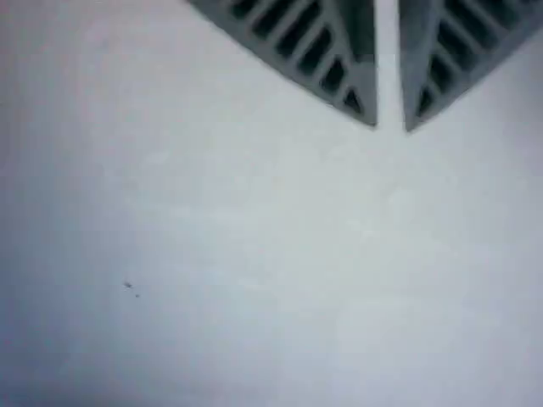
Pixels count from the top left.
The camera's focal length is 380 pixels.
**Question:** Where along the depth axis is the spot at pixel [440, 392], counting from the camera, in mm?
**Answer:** 177 millimeters.

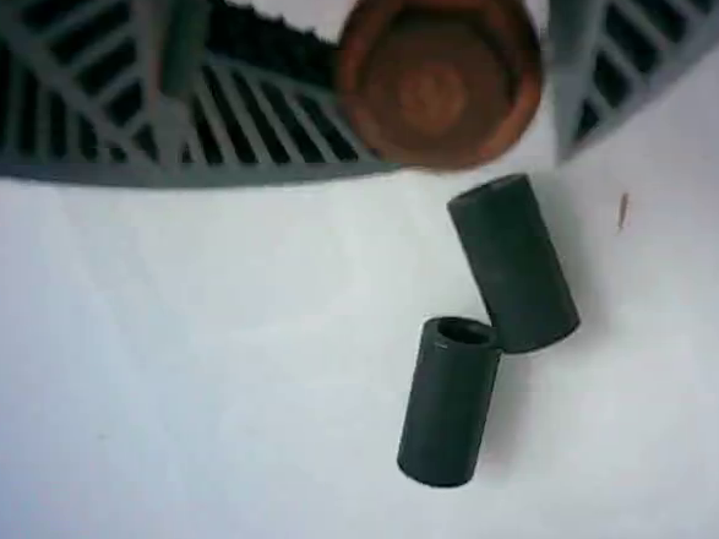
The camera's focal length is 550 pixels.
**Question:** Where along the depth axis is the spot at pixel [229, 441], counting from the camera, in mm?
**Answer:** 236 millimeters.

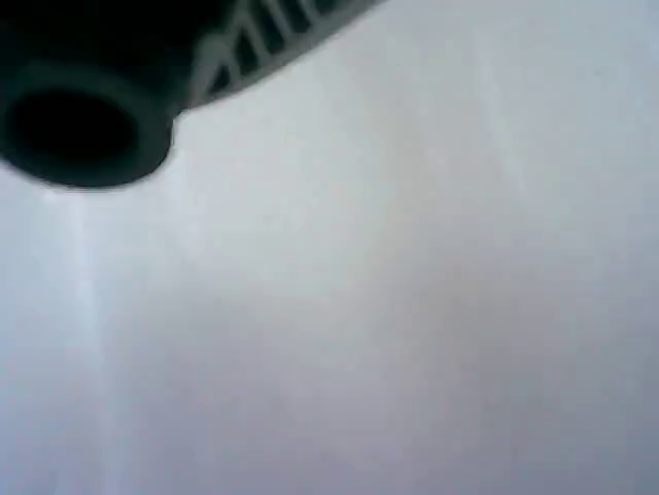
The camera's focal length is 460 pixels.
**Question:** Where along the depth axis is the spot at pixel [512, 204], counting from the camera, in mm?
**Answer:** 181 millimeters.

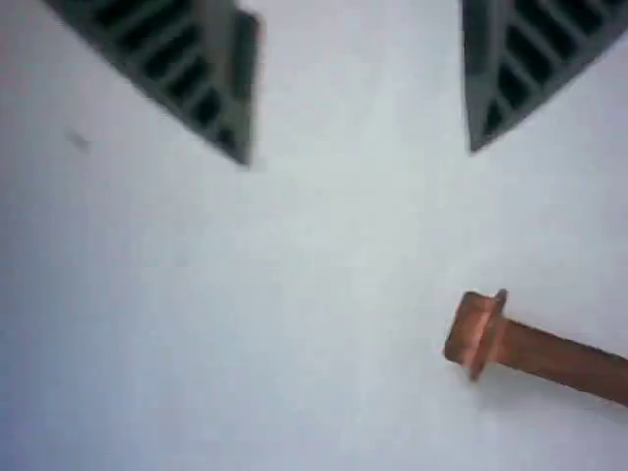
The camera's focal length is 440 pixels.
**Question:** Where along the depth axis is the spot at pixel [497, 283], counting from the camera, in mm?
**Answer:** 245 millimeters.

